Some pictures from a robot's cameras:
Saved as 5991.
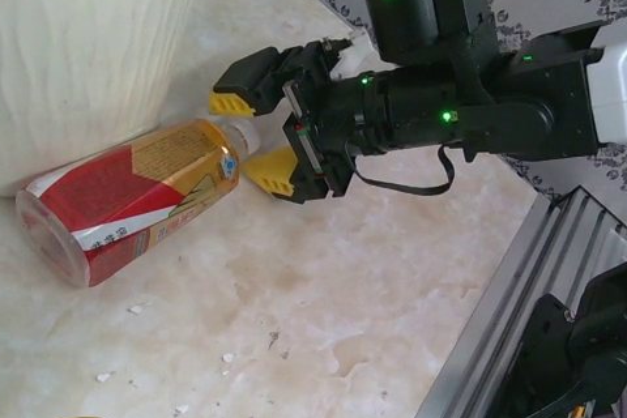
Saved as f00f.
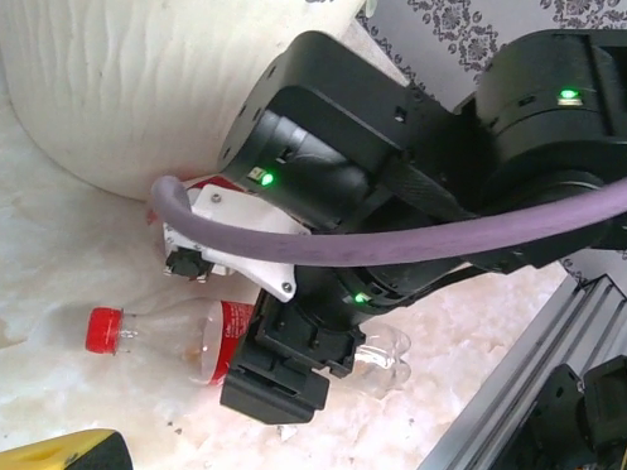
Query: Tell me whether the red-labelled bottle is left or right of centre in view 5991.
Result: left
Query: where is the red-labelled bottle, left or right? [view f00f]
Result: left
